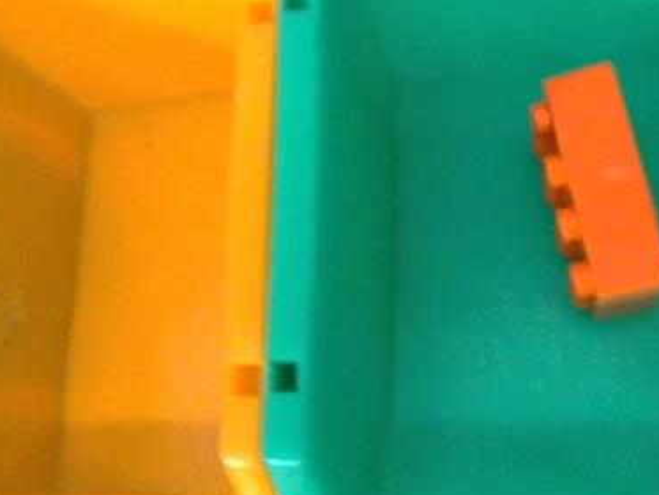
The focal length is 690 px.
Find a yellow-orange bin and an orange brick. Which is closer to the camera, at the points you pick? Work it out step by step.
Yellow-orange bin: at (45, 357), depth ≈ 22.7 cm
Orange brick: at (594, 181), depth ≈ 18.2 cm
Comparison: 18.2 < 22.7
Closer to the camera: orange brick
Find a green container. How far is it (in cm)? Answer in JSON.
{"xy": [484, 449], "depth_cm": 20.6}
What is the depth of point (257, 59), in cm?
16.2
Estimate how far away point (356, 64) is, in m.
0.183
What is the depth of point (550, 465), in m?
0.201
